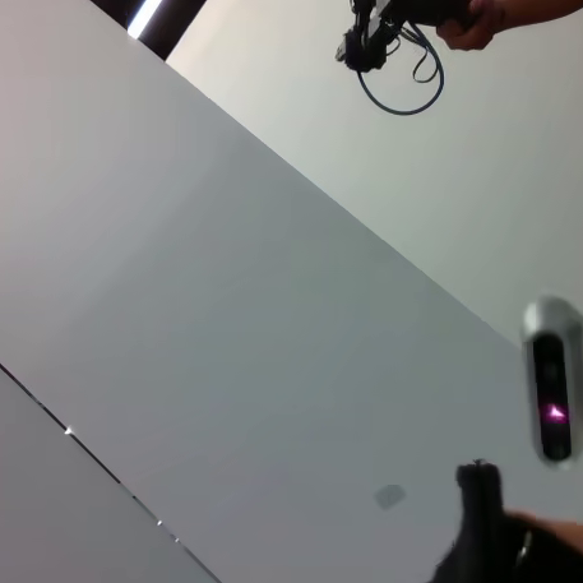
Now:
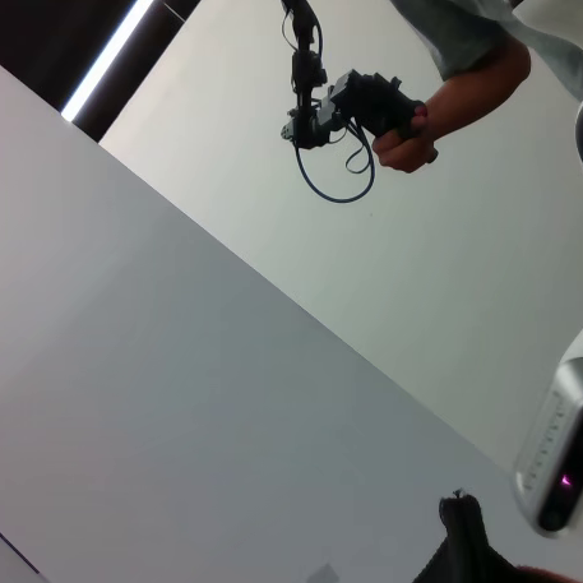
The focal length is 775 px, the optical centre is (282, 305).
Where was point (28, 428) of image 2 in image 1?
[107, 343]
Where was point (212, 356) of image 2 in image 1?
[284, 278]
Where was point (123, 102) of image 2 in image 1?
[188, 18]
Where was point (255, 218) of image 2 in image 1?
[322, 140]
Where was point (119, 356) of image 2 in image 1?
[193, 276]
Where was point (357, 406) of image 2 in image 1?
[429, 330]
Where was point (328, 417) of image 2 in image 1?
[399, 341]
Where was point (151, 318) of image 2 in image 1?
[224, 239]
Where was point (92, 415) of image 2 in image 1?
[167, 332]
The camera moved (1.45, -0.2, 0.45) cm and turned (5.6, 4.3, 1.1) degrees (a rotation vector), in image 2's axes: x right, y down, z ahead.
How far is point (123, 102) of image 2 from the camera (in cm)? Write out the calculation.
Same point in image 1: (188, 18)
Lens distortion: small
Without the rotation = (188, 18) rotated by (-5.6, -4.3, -1.1) degrees = (127, 101)
Shift in x = 127 - 123 = 4 px, too small to triangulate
Depth ≈ 275.6 cm
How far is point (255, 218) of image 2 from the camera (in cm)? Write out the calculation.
Same point in image 1: (322, 140)
Lens distortion: small
Without the rotation = (322, 140) rotated by (-5.6, -4.3, -1.1) degrees = (261, 218)
Shift in x = 261 - 255 = 6 px, too small to triangulate
Depth ≈ 222.3 cm
